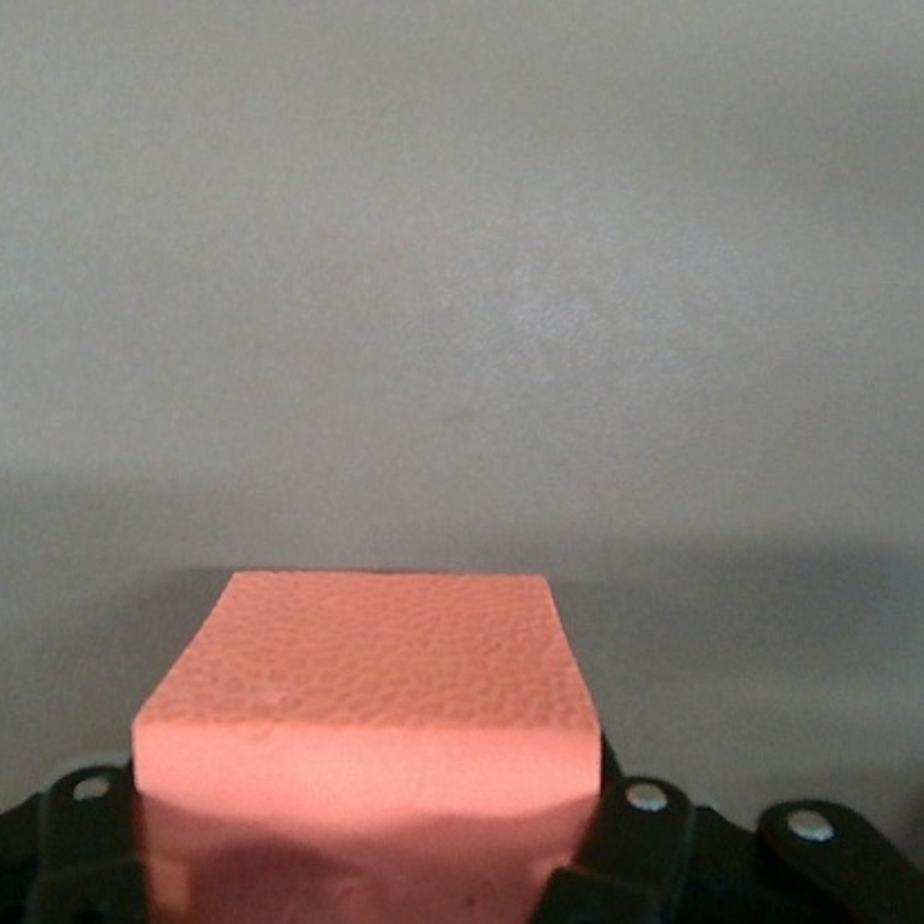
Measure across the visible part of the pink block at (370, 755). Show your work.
True size ≈ 5.8 cm
Opposite edges: (135, 755), (599, 755)
Size in pixels = 599 - 135 = 464 px
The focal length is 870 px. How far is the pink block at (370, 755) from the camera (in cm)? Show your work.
Distance from the camera = focal length · true size / size in pixels = 870 · 5.8 / 464 = 10.9 cm
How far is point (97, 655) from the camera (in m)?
0.18
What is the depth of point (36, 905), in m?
0.08
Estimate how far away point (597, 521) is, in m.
0.20
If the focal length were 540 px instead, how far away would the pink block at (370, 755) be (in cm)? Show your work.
Distance from the camera = focal length · true size / size in pixels = 540 · 5.8 / 464 = 6.8 cm
